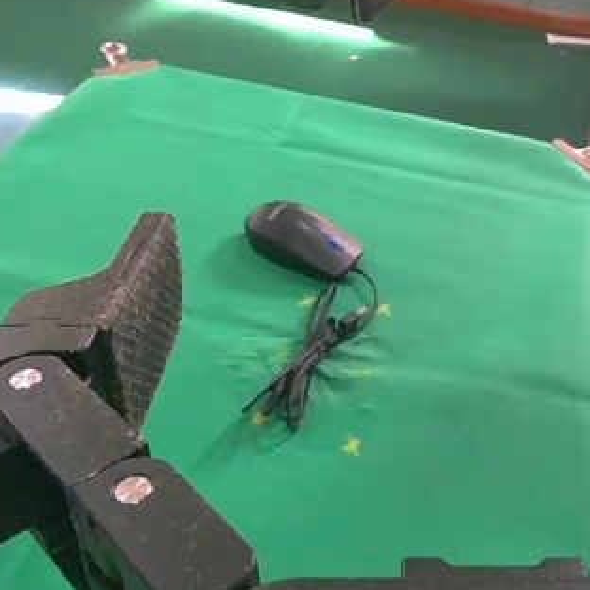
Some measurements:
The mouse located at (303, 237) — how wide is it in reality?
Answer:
5.2 centimeters.
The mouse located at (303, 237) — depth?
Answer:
70.0 centimeters.
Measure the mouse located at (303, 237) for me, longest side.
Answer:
10.3 centimeters.
